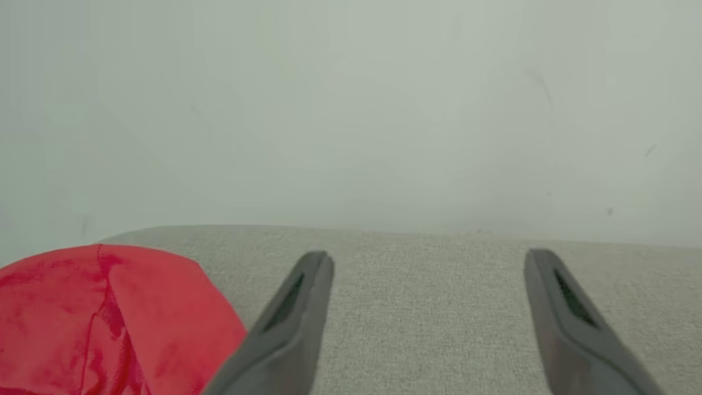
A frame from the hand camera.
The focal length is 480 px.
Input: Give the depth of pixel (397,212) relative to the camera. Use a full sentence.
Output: Pixel (397,212) has a depth from the camera of 66.5 cm.
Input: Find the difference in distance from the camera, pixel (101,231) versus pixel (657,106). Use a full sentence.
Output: Relative to pixel (657,106), pixel (101,231) is further back by 19.7 cm.
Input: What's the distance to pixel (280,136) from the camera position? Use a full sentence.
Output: From the viewpoint of this photo, pixel (280,136) is 63.5 cm away.
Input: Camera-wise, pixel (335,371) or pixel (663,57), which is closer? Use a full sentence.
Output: Between pixel (335,371) and pixel (663,57), the one more in the foreground is pixel (335,371).
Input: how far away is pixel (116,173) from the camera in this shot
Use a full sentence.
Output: The range from the camera to pixel (116,173) is 69.3 cm.
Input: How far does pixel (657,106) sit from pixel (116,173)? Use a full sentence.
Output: The actual distance between pixel (116,173) and pixel (657,106) is close to 70.6 cm.
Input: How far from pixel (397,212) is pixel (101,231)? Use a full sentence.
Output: The real-world distance between pixel (101,231) and pixel (397,212) is approximately 42.8 cm.
